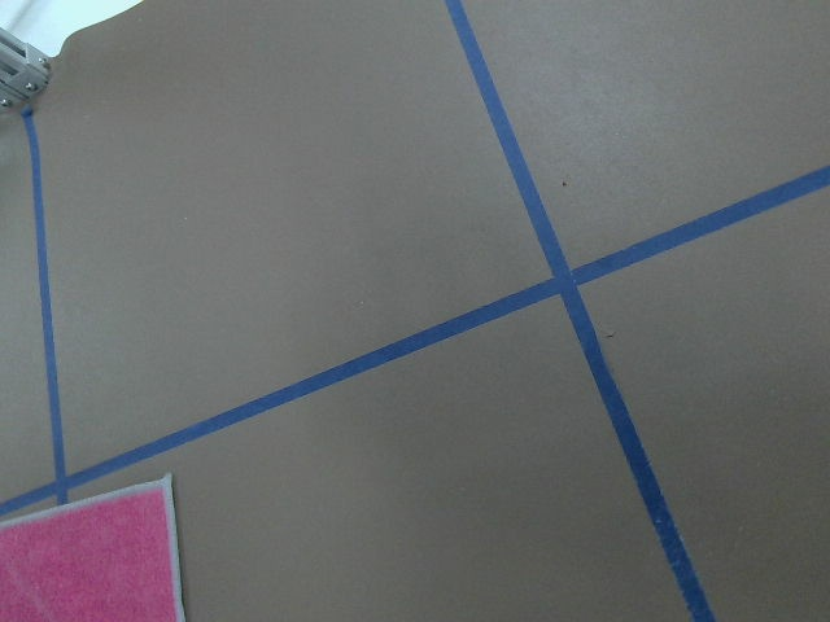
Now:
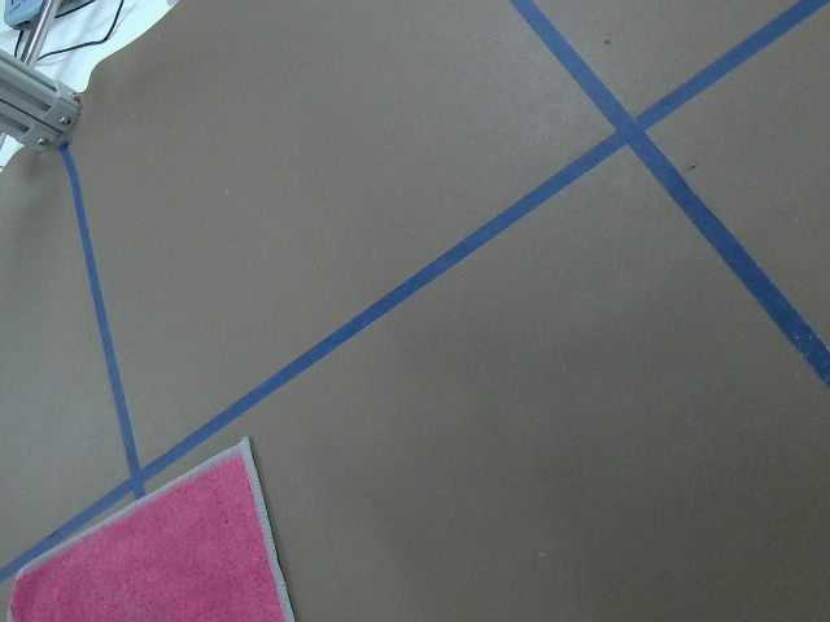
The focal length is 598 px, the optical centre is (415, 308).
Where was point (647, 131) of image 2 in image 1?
[579, 287]
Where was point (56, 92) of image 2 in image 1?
[25, 58]
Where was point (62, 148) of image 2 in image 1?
[26, 116]
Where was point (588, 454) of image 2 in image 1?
[465, 574]
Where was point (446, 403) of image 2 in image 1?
[354, 494]
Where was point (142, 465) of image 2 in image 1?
[67, 473]
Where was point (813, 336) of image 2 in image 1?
[670, 523]
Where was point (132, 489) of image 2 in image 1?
[56, 493]
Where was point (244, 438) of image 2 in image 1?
[167, 475]
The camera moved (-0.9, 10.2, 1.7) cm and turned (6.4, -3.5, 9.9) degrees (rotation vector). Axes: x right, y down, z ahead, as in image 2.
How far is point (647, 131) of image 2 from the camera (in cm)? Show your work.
In image 1: (579, 287)
Lens distortion: small
With the camera's turn undone = (579, 287) rotated by (-6.4, 3.5, -9.9) degrees = (618, 322)
Parallax in y = 322 - 131 = 191 px
Pixels from centre = 322 - 308 = 14 px
Depth = (focal length * move down - pixels from centre * move ahead) / parallax = (598 * 10.2 - 14 * 1.7) / 191 = (6099.6 - 23.8) / 191 = 6075.8 / 191 = 31.8 cm
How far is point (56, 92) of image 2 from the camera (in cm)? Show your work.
In image 1: (25, 58)
Lens distortion: small
With the camera's turn undone = (25, 58) rotated by (-6.4, 3.5, -9.9) degrees = (58, 202)
Parallax in y = 202 - 92 = 110 px
Pixels from centre = 202 - 308 = -106 px
Depth = (focal length * move down - pixels from centre * move ahead) / parallax = (598 * 10.2 - (-106) * 1.7) / 110 = (6099.6 - (-180.2)) / 110 = 6279.8 / 110 = 57.1 cm
